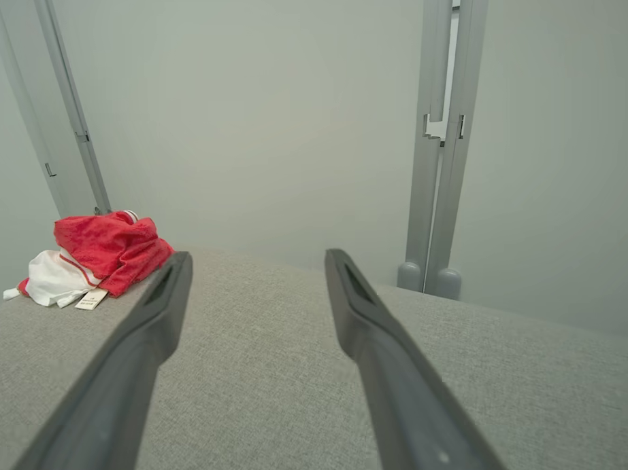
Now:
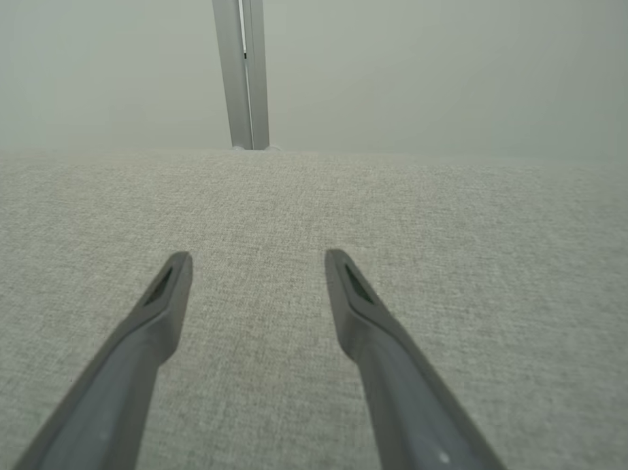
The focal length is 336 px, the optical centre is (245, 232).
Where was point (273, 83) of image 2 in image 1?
[464, 213]
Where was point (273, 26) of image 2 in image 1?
[474, 165]
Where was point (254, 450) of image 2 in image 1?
out of view
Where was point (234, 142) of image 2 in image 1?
[408, 258]
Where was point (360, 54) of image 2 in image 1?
[572, 200]
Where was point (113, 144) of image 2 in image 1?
[285, 239]
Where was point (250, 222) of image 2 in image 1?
[544, 434]
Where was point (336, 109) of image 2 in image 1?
[534, 246]
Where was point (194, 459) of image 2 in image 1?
out of view
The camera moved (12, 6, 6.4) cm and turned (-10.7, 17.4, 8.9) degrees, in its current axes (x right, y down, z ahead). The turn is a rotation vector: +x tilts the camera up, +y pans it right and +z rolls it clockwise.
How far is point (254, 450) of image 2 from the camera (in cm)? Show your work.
In image 1: out of view, so can't triangulate
Depth by eye ≈ 9.5 cm
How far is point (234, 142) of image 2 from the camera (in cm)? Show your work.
In image 1: (408, 258)
Lens distortion: small
Without the rotation = (408, 258) rotated by (10.7, -17.4, -8.9) degrees = (293, 179)
Shift in x = 293 - 234 = 59 px
Pixels from centre = 293 - 245 = 48 px
Depth = (focal length × move right - pixels from centre × move ahead) / shift = (336 × 12 - 48 × 6.4) / 59 = (4032 - 307.2) / 59 = 3724.8 / 59 = 63.1 cm
